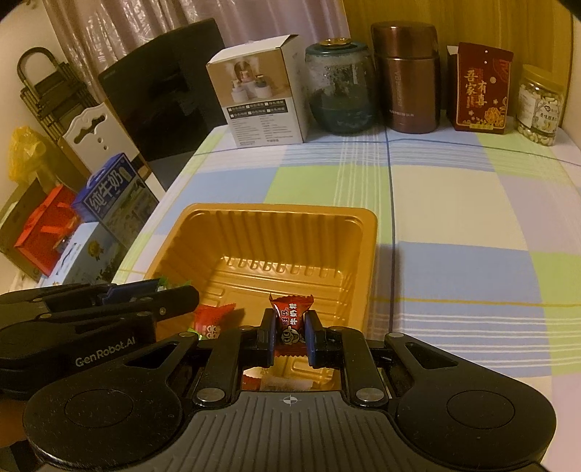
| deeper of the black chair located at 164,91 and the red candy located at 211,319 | The black chair |
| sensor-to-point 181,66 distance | 525 mm |
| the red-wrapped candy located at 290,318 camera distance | 135 mm |
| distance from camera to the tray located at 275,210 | 262 mm |
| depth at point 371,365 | 69 mm |
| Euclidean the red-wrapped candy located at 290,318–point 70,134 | 1332 mm |
